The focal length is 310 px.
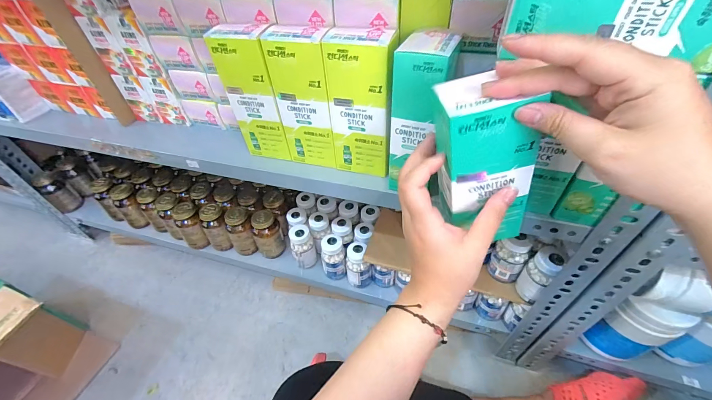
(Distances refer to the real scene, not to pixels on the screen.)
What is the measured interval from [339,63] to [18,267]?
3.353 feet

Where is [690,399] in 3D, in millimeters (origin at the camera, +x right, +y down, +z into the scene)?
(606, 362, 560)

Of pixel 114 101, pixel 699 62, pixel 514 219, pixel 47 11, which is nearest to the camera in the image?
pixel 699 62

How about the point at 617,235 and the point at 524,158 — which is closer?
the point at 524,158

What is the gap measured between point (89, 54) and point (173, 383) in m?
0.631

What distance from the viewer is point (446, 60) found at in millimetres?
274

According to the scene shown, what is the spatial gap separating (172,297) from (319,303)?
0.374m

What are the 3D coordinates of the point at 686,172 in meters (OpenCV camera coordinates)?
(0.182, -0.015, 0.170)

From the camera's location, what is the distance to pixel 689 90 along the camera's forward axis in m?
0.163

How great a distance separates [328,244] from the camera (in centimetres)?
60.5

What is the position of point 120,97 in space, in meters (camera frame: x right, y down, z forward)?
(-0.406, -0.177, 0.532)

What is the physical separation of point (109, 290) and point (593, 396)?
106.9 cm

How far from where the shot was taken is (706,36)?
0.204 metres

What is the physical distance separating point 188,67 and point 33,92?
1.285 ft

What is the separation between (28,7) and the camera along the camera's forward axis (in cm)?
44.9

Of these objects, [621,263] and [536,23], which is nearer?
[536,23]

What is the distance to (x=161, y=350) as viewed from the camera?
69.2cm

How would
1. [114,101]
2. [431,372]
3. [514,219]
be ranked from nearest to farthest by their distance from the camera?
[514,219] → [114,101] → [431,372]

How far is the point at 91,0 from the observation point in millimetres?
425

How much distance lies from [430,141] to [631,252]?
0.268 metres

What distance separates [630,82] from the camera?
0.553ft

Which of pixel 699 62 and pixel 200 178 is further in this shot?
pixel 200 178

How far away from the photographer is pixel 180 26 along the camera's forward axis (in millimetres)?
414
